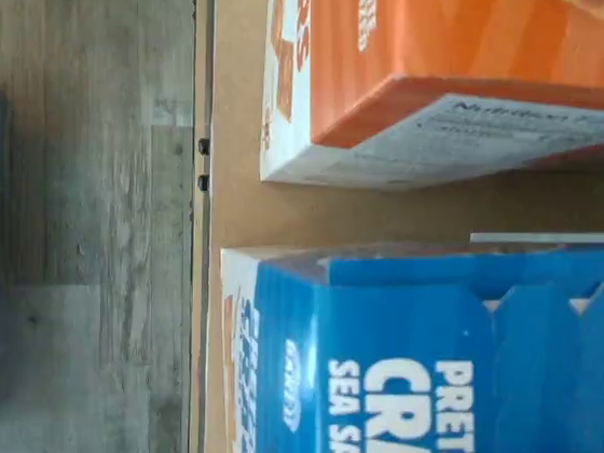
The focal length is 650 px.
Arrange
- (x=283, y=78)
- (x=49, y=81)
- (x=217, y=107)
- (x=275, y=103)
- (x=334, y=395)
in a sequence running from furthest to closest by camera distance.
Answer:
(x=49, y=81)
(x=217, y=107)
(x=275, y=103)
(x=283, y=78)
(x=334, y=395)

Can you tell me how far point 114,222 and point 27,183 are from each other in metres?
0.138

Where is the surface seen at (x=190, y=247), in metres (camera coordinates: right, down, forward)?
(-0.176, 0.033, 1.020)

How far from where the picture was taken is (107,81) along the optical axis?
1.002 metres

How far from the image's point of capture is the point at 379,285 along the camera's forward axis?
10.4 centimetres

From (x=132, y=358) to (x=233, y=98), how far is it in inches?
30.35

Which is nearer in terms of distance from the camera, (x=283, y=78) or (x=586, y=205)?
(x=283, y=78)

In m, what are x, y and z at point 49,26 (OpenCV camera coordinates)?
(-0.382, -0.302, 0.988)

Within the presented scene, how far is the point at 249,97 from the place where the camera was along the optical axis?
315 millimetres

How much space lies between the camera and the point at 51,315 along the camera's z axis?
98.1cm

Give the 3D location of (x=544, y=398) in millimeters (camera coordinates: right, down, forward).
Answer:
(40, 28, 107)

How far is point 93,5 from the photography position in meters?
1.000

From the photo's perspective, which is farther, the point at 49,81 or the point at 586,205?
the point at 49,81

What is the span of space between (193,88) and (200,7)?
12.3 centimetres

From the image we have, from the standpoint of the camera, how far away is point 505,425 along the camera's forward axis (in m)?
0.106

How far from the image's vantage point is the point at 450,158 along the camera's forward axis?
18.8 cm

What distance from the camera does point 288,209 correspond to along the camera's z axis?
317 mm

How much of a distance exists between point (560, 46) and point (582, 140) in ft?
0.152

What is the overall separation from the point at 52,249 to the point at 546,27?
3.181 feet

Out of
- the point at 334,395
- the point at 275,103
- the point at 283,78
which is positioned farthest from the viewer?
the point at 275,103

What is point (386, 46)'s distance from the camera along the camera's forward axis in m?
0.116

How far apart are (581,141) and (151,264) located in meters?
0.911
